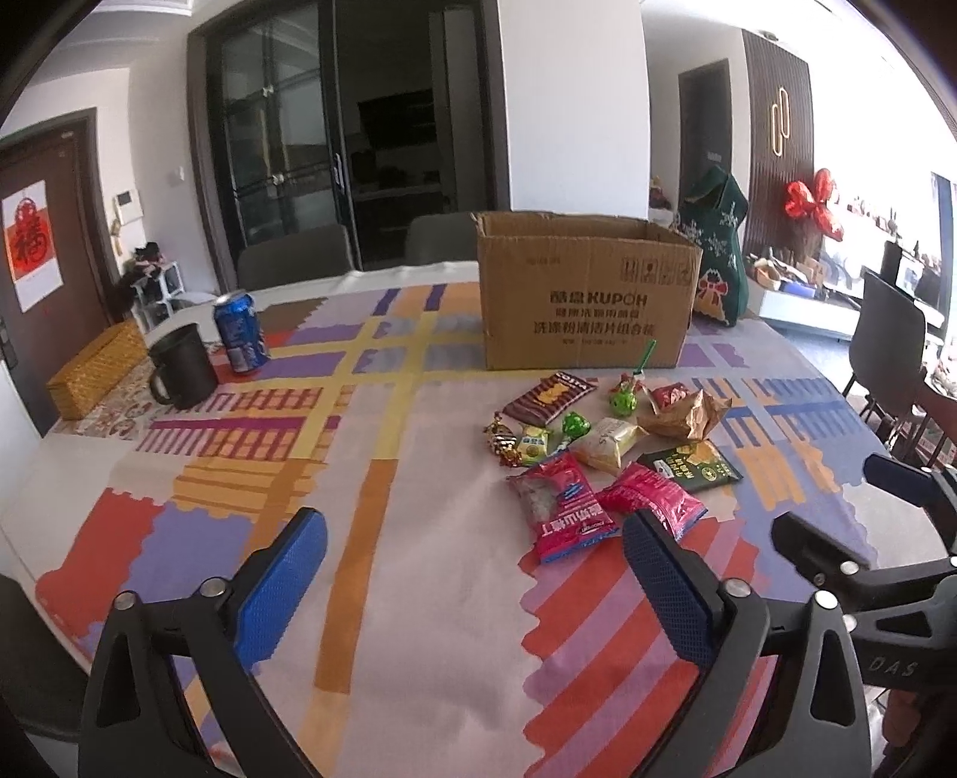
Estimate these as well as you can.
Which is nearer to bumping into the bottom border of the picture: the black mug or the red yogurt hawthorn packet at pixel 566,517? the red yogurt hawthorn packet
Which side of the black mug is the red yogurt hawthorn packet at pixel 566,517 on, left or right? right
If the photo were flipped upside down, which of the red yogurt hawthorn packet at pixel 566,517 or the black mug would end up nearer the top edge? the red yogurt hawthorn packet
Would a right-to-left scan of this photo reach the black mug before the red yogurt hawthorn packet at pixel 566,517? no
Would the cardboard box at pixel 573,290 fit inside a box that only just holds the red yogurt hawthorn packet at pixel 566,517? no
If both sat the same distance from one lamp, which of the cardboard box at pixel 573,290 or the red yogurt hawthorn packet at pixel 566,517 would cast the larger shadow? the cardboard box
